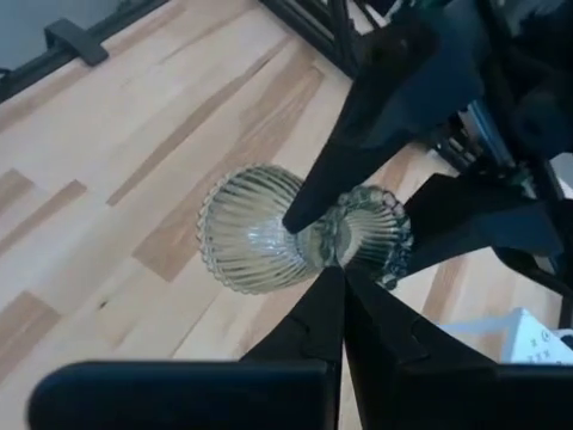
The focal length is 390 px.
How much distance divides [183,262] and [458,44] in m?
0.333

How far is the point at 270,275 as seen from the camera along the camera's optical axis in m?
0.142

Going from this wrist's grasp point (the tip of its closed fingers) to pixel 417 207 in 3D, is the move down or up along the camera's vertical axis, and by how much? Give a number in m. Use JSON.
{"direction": "up", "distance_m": 0.022}

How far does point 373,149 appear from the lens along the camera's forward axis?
119mm

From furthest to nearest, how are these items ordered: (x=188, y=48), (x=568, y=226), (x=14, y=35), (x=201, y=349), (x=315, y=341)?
1. (x=188, y=48)
2. (x=14, y=35)
3. (x=201, y=349)
4. (x=568, y=226)
5. (x=315, y=341)

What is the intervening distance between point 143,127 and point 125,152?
38 mm

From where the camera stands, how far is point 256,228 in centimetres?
14.4

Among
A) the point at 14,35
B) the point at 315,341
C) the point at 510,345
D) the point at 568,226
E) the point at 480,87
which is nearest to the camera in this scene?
the point at 315,341

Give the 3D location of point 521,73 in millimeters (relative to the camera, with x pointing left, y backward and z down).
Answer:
(-79, -126, -48)

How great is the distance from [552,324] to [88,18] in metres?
0.743

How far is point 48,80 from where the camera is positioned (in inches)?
16.02

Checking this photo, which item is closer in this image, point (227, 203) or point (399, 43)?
point (399, 43)

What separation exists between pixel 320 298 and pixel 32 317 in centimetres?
33.5

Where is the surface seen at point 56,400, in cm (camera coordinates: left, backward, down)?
(2.0, -3.5, 1.7)

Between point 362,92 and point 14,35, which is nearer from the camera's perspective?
point 362,92

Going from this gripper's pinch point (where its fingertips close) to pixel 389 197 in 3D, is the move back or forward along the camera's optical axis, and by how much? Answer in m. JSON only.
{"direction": "forward", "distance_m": 0.022}

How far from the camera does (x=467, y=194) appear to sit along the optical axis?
0.466 ft

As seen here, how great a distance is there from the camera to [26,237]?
347 millimetres

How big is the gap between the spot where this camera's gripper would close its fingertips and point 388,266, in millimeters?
27

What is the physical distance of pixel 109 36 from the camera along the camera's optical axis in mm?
452

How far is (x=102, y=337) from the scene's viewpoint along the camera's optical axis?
341mm

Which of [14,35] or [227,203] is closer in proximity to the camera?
[227,203]

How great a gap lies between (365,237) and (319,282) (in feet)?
0.154

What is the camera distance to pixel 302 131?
20.08 inches

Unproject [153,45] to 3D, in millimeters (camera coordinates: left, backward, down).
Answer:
(159, -471, -202)

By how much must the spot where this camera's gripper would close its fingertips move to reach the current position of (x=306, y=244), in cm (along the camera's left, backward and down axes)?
(0.9, -3.1, -0.8)

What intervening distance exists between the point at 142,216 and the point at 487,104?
337 millimetres
